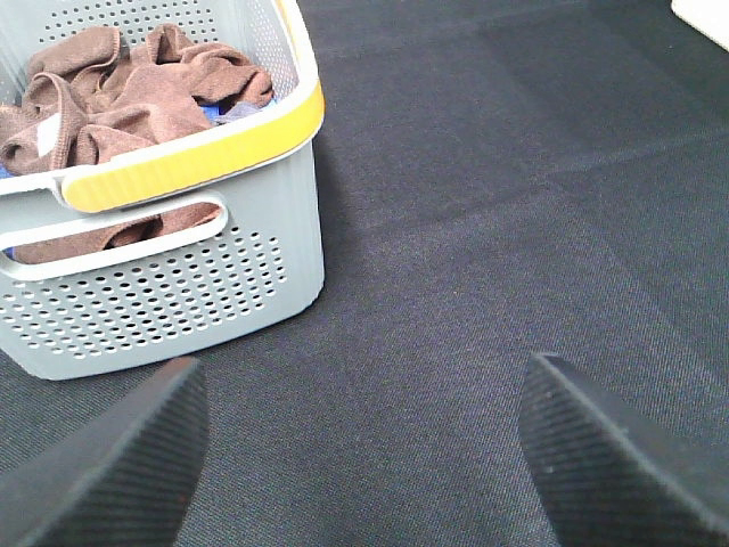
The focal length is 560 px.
- Depth estimate for the grey basket located at (172, 298), please.
- approximately 355 millimeters
- Depth estimate for the spot at (144, 318), please.
- approximately 361 millimeters
- Depth estimate for the spot at (25, 157), please.
- approximately 405 millimeters
- Depth estimate for the spot at (158, 62), please.
- approximately 576 millimeters
- Depth estimate for the spot at (384, 25), please.
- approximately 722 millimeters
- Depth estimate for the spot at (444, 480), please.
- approximately 349 millimeters
- What is the depth value of the spot at (383, 197)?
- approximately 515 millimeters
- Along the viewing direction, how far away is the spot at (149, 460)?
- approximately 91 millimeters
